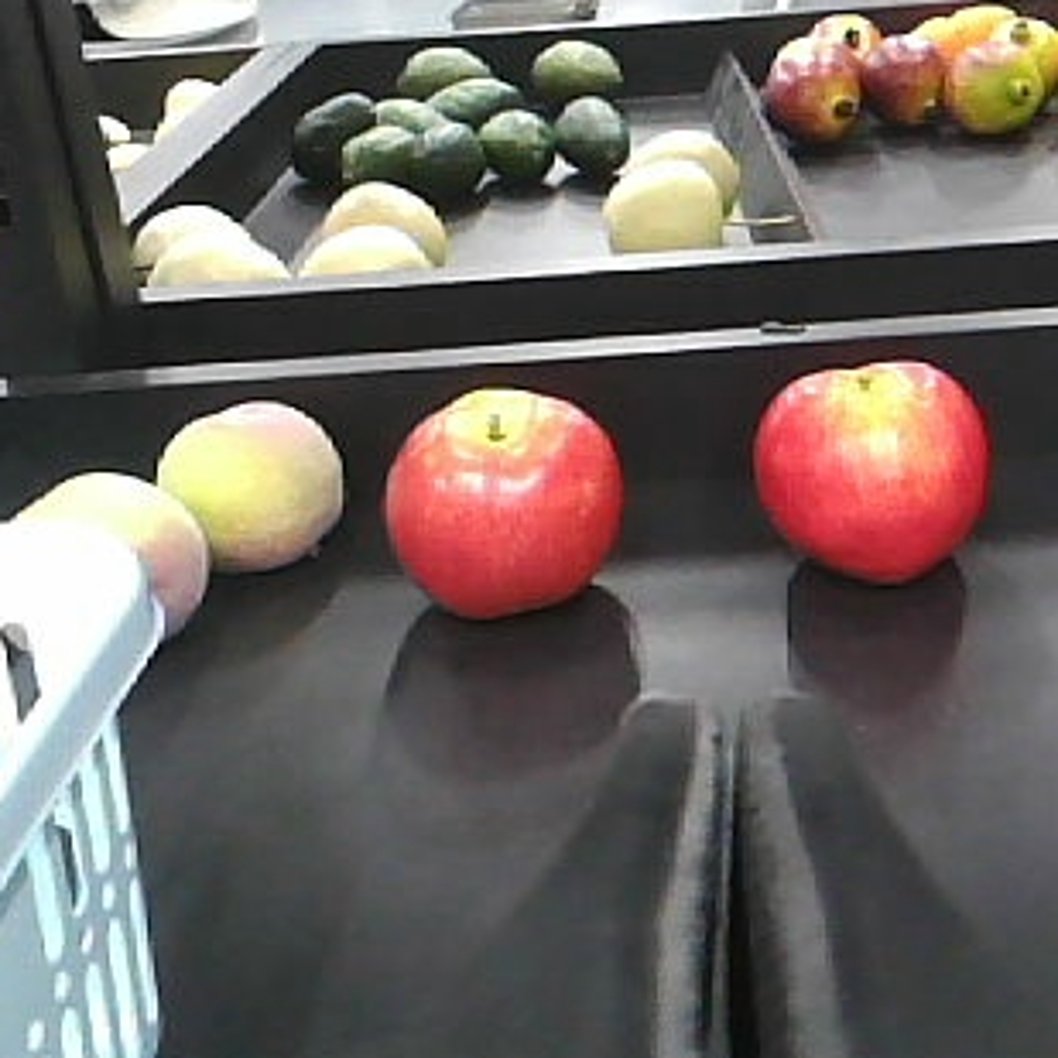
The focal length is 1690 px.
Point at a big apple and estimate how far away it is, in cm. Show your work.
Pixel: (508, 487)
Edges: (385, 503), (621, 503)
Span in the image = 621 - 385 = 236 px
Actual span ≈ 9.6 cm
Depth = focal length * actual span / span in the image = 1690 * 9.6 / 236 = 68.7 cm
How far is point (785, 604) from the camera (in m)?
0.71
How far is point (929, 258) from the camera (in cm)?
89.4
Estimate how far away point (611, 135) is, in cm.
129.0
